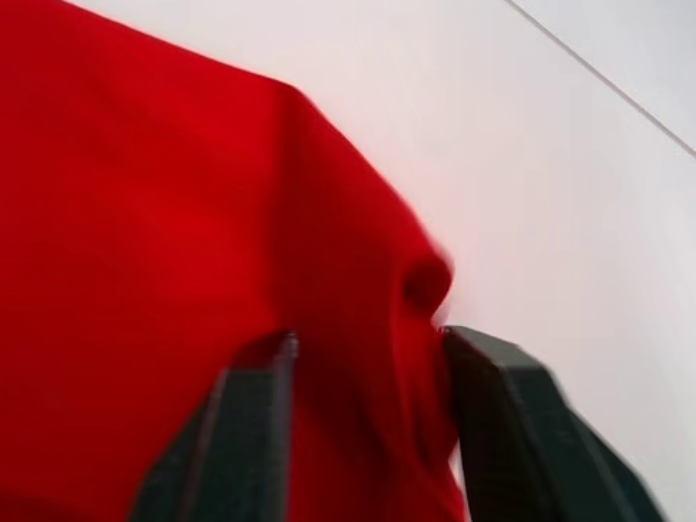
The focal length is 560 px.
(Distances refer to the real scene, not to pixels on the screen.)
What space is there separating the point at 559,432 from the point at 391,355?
1.18 inches

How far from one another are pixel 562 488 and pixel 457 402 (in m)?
0.024

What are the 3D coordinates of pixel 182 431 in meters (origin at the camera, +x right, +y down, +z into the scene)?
(-0.020, 0.020, 0.066)

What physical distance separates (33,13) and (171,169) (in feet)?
0.150

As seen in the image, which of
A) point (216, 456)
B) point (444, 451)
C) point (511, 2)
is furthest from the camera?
point (511, 2)

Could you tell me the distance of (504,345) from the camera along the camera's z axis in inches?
3.28

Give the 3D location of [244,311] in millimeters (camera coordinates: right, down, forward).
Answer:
(-19, 9, 103)

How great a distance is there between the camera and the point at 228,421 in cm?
6.6

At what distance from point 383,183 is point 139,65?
0.058 meters

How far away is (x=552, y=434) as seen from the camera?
0.065 meters

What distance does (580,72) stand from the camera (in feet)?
0.666

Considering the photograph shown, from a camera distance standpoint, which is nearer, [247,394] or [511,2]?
[247,394]

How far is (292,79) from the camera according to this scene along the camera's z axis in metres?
0.146

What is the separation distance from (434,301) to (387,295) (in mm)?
13

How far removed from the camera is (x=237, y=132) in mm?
121

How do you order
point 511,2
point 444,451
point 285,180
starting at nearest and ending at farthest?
point 444,451 → point 285,180 → point 511,2

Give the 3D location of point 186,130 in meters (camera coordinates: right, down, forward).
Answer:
(-0.033, -0.027, 0.115)

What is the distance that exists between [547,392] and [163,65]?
0.339ft

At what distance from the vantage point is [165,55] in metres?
0.126

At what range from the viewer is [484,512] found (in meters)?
0.075

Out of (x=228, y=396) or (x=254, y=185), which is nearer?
(x=228, y=396)

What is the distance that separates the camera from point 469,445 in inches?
3.11

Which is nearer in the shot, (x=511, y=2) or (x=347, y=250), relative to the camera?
(x=347, y=250)
